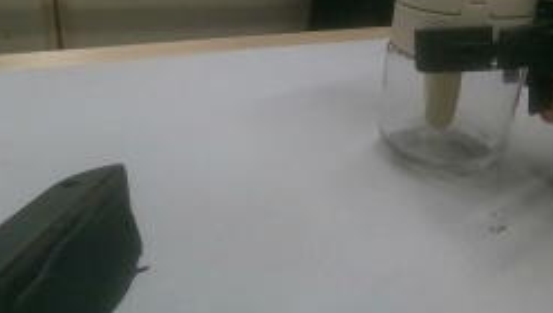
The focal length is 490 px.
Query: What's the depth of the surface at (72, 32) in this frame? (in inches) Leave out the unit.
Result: 56.9
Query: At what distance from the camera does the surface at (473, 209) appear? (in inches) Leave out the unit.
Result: 10.9
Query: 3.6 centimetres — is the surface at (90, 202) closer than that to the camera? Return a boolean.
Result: false
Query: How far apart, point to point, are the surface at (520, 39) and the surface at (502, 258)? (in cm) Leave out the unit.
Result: 11.0
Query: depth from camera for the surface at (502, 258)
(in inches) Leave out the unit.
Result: 9.5
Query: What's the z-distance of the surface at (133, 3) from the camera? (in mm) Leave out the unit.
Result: 1498
